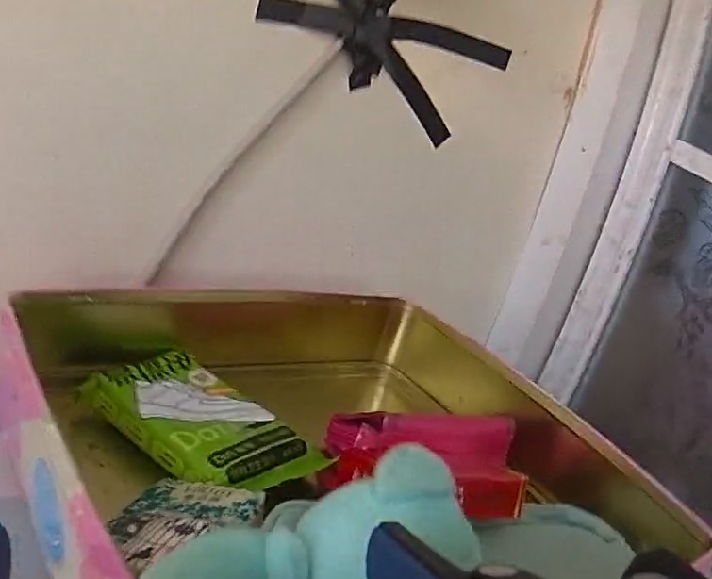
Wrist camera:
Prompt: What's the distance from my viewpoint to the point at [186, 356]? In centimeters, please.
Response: That's 42.9 centimeters.

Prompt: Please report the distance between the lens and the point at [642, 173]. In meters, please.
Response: 0.609 meters, roughly.

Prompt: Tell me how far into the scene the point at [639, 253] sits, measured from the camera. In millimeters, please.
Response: Around 624 millimeters.

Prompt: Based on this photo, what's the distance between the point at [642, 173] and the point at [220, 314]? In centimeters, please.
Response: approx 41.1 centimeters

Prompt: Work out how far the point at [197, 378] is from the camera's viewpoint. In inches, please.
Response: 16.1 inches.

